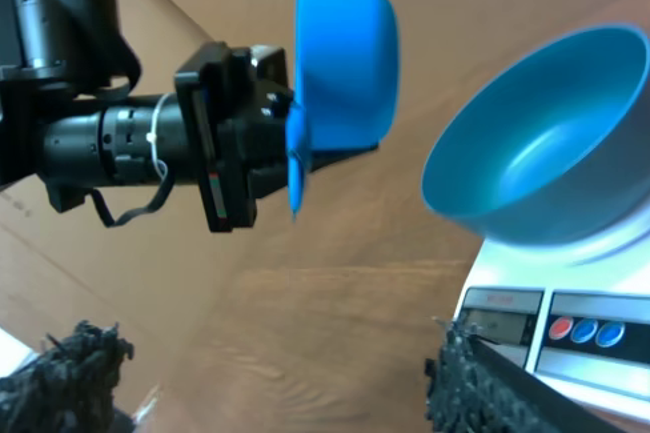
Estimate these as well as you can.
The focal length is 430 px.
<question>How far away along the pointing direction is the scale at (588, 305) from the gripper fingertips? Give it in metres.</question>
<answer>0.139</answer>
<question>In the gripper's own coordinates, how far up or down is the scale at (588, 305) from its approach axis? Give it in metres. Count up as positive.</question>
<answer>-0.101</answer>
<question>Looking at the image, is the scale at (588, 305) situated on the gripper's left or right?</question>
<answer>right</answer>
